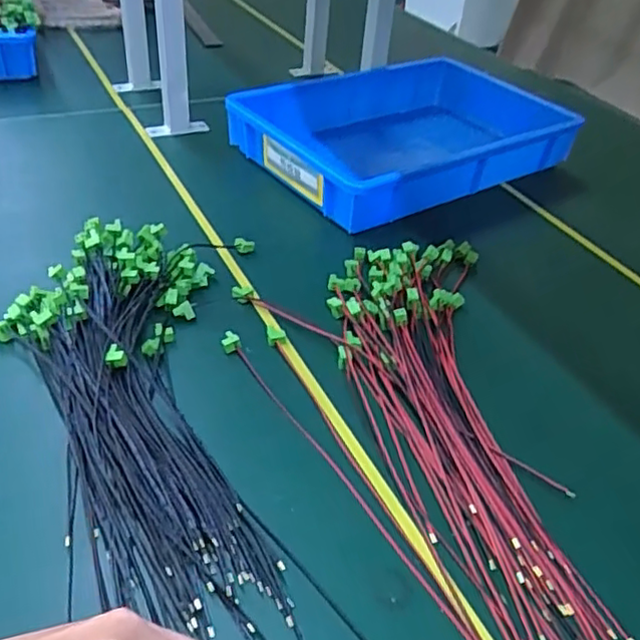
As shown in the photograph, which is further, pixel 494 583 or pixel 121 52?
pixel 121 52

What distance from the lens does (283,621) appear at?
40.4 cm

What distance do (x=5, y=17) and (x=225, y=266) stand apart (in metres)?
0.607

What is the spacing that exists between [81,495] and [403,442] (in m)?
0.247

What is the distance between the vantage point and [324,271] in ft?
2.252

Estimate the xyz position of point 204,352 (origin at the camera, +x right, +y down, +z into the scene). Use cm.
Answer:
(-10.5, 3.0, 58.4)

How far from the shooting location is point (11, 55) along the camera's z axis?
0.958 meters

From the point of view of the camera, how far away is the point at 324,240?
751 mm

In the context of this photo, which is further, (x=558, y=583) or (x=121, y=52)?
(x=121, y=52)

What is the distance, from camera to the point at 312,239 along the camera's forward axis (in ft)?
2.508

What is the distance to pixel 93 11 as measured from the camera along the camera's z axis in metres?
1.198

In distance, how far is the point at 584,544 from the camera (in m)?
0.467

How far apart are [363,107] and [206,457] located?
2.220 feet

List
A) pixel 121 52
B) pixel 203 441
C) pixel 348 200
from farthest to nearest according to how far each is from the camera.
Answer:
1. pixel 121 52
2. pixel 348 200
3. pixel 203 441

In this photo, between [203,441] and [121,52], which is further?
[121,52]

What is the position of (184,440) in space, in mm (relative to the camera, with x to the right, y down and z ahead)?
(-105, 94, 501)

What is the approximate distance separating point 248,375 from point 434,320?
0.196 metres

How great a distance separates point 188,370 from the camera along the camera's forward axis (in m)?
0.572

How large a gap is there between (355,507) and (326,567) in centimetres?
5.3

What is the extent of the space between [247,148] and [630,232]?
619 mm

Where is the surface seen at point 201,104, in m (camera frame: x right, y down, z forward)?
(-0.186, -0.336, 1.008)

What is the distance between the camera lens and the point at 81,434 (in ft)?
1.612

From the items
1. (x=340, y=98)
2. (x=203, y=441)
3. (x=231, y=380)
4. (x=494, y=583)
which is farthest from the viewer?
(x=340, y=98)
